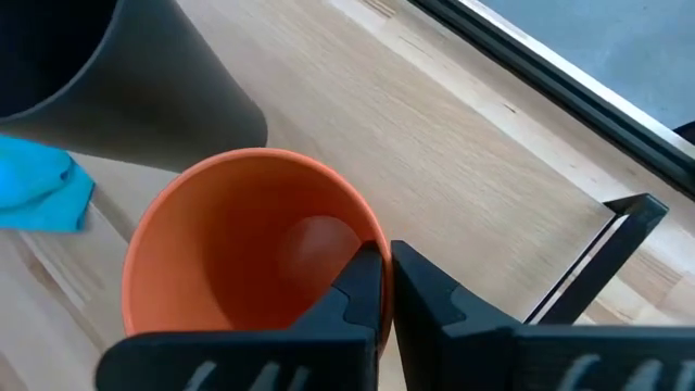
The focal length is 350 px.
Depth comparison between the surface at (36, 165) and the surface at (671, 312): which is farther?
the surface at (36, 165)
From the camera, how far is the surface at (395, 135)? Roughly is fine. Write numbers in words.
two hundred eighteen millimetres
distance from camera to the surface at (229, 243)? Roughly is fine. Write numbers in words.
one hundred thirty-three millimetres
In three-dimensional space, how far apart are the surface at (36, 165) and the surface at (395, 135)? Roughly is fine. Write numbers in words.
four hundred thirty-nine millimetres
